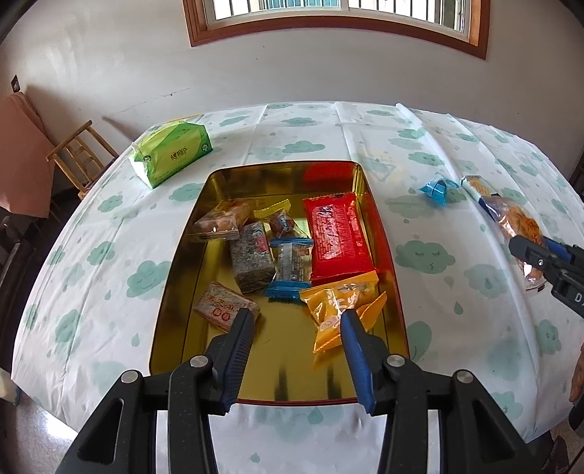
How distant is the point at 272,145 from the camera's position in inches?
15.80

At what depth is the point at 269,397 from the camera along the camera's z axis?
0.514 feet

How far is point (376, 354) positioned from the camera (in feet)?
0.264

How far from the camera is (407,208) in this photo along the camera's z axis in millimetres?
278

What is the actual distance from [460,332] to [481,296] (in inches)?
2.11

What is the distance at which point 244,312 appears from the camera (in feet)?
0.355

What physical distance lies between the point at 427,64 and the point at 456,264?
123.8cm

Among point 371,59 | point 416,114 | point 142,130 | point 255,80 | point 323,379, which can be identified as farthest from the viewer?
point 142,130

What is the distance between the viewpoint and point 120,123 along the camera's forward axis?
1.184 m

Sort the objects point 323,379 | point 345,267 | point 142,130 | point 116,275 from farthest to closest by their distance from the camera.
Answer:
point 142,130, point 116,275, point 345,267, point 323,379

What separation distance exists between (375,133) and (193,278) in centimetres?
40.3

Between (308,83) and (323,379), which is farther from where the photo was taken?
(308,83)

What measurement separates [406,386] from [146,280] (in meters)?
0.270

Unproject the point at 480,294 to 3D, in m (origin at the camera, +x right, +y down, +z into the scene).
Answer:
(0.197, 0.057, 0.191)

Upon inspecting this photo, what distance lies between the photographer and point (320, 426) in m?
0.138

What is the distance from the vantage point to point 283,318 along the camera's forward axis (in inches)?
7.93

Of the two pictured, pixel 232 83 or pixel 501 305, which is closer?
pixel 501 305

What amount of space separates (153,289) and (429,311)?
28.2 centimetres

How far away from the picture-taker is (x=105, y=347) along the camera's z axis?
0.602 ft

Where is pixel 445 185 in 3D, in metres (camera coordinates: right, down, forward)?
(0.204, -0.073, 0.273)

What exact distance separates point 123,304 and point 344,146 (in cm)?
39.6

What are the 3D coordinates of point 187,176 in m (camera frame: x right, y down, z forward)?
(-0.173, -0.103, 0.367)

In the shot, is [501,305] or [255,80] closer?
[501,305]
